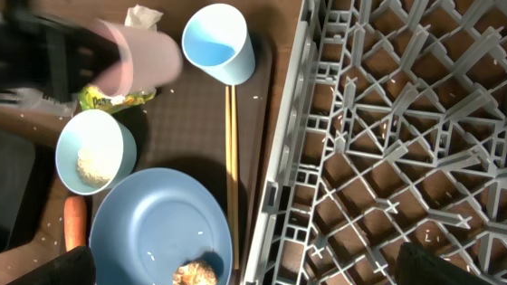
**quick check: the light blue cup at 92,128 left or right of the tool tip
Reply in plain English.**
Pretty sure it's left.

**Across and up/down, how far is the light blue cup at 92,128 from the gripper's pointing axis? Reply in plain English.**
It's 9.1 inches to the left and 2.5 inches down.

